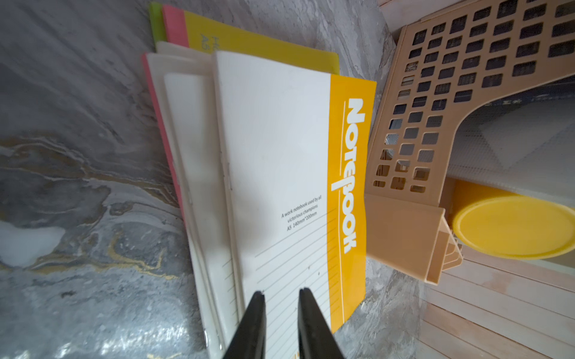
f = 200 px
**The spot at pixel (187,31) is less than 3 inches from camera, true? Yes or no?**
no

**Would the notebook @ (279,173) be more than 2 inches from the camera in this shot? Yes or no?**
yes

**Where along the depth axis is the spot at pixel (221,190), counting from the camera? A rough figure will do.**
~4 inches

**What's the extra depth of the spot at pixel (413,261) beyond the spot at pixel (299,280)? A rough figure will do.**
~2 inches

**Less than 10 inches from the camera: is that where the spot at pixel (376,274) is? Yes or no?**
no

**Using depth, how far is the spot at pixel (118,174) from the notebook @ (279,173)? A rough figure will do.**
~3 inches

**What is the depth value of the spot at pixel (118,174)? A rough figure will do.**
~4 inches

